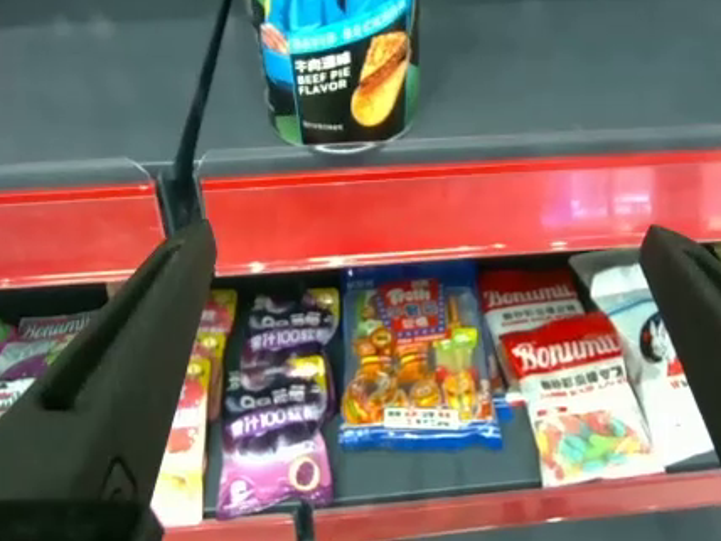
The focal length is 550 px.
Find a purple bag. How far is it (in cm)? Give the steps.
Location: (277, 400)
Endpoints: (224, 401), (330, 406)
Apparent size = sqrt((330 - 224)^2 + (406 - 401)^2) = 106 px
Actual size ≈ 11.2 cm
Distance from the camera = focal length * actual size / apparent size = 550 * 11.2 / 106 = 58.1 cm
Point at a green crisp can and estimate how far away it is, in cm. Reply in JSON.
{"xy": [332, 2], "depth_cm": 17.9}
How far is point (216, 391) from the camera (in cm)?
58.6
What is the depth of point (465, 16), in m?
0.299
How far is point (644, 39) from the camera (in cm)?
28.1
